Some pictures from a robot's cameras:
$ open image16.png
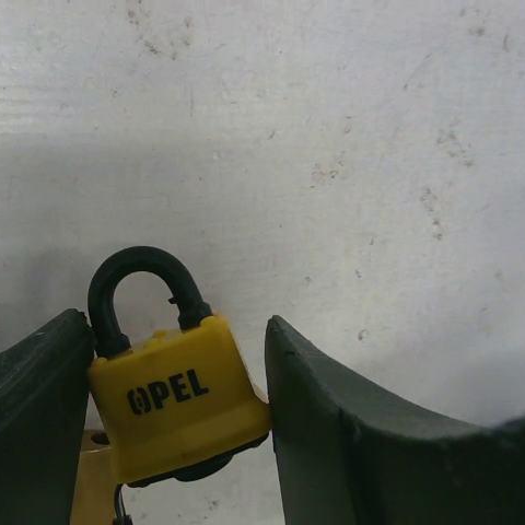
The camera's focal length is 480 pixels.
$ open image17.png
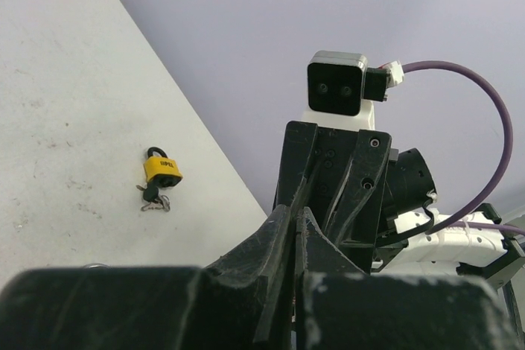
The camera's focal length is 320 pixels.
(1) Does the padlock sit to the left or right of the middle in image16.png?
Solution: left
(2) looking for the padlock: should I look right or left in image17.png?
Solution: left
